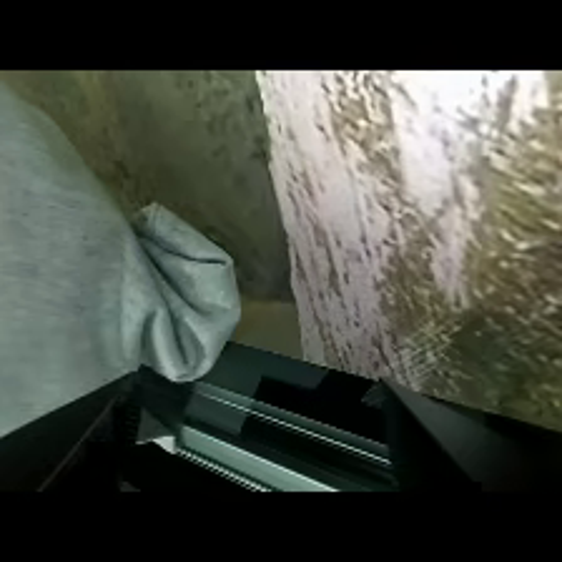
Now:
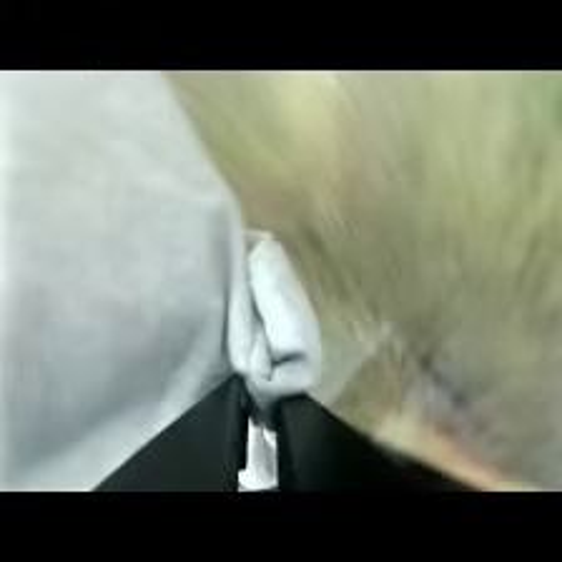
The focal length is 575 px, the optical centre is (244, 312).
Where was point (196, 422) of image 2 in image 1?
on the gripper
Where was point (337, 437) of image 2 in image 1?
on the gripper
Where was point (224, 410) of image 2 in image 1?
on the gripper
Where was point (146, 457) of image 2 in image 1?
on the gripper
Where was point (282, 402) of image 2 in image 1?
on the gripper
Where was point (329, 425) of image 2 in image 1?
on the gripper
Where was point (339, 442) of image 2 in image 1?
on the gripper
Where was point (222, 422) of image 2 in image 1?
on the gripper
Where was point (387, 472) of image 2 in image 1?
on the gripper
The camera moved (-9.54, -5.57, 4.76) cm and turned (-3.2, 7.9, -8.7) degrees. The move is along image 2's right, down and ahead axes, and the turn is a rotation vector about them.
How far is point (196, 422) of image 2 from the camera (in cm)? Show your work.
Same point in image 1: it moves with the camera, so can't triangulate
Depth ≈ 12.8 cm
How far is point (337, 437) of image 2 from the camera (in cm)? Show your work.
Same point in image 1: it moves with the camera, so can't triangulate
Depth ≈ 12.1 cm
